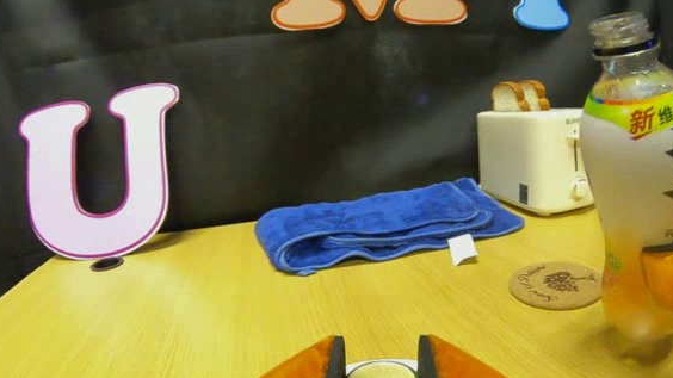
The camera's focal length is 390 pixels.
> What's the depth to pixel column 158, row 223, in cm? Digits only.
56.9
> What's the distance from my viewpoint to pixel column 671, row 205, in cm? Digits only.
12.2
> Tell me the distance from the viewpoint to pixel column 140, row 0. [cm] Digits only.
54.7
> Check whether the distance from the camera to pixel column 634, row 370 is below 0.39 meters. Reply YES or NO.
YES.
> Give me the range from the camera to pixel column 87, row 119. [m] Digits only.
0.579
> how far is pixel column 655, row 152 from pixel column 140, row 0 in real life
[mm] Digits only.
751
